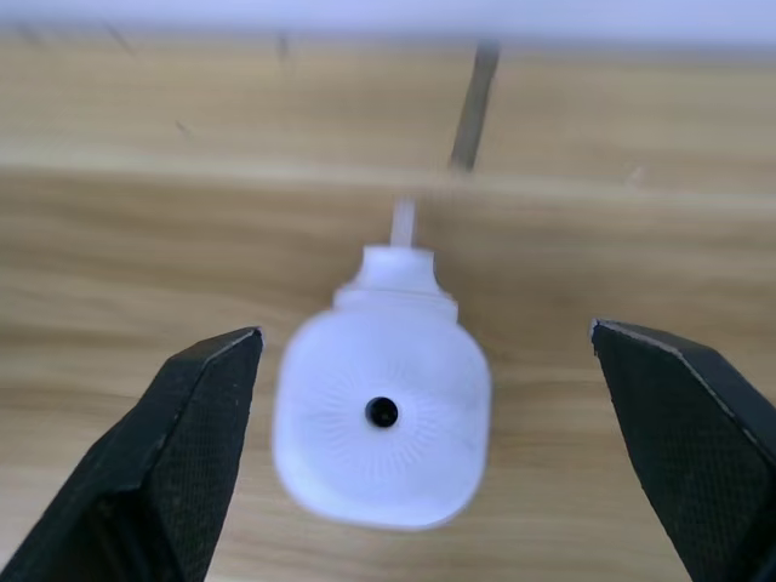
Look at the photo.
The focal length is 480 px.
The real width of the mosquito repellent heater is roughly 2.1 inches.
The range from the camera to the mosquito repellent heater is 4.7 inches.
